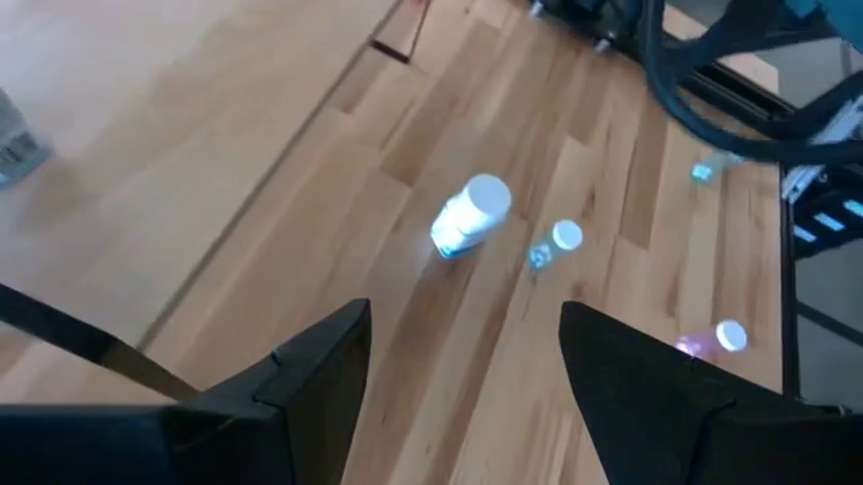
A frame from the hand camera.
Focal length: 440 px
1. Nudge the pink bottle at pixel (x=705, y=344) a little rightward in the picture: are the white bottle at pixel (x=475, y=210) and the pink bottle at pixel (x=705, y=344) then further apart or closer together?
Further apart
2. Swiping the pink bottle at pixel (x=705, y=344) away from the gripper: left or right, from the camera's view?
Right
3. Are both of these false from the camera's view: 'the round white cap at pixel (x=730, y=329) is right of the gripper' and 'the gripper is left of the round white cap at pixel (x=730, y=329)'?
No
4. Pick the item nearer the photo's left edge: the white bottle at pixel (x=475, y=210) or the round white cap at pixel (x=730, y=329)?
The white bottle
